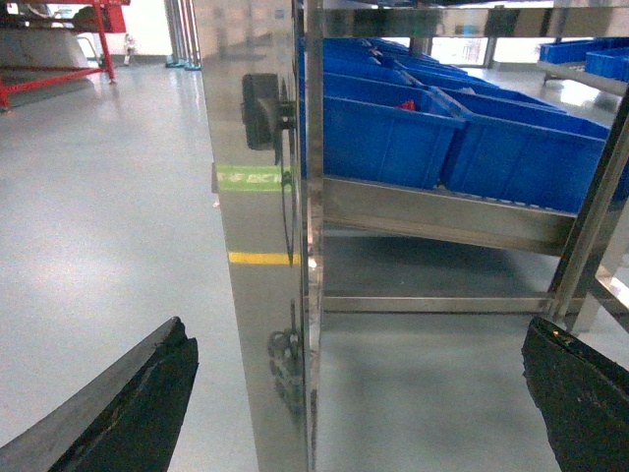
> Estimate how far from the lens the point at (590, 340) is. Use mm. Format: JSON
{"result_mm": 908}
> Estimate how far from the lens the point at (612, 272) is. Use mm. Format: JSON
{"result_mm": 777}
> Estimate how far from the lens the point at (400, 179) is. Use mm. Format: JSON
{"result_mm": 869}
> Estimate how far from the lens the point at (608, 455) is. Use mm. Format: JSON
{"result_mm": 74}
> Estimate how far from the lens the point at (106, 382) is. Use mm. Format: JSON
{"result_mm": 75}
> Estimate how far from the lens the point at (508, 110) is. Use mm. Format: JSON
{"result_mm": 1108}
